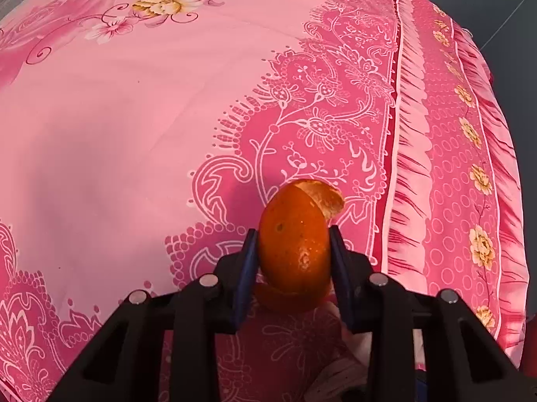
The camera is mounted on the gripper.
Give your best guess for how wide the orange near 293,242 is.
3 cm
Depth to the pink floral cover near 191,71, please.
17 cm
